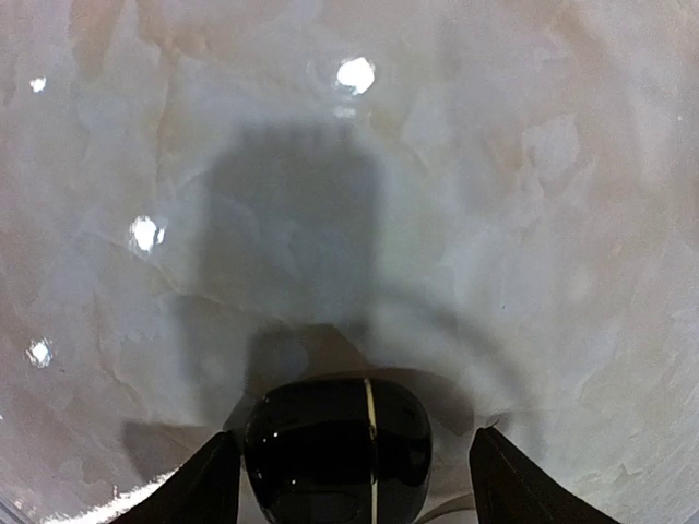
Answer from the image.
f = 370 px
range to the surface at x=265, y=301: 82 mm
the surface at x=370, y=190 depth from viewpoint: 77 mm
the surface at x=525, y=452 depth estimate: 105 mm
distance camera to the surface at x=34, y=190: 69 mm
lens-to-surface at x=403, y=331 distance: 87 mm
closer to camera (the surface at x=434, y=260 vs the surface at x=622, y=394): The surface at x=434, y=260
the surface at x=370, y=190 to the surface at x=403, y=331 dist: 34 mm
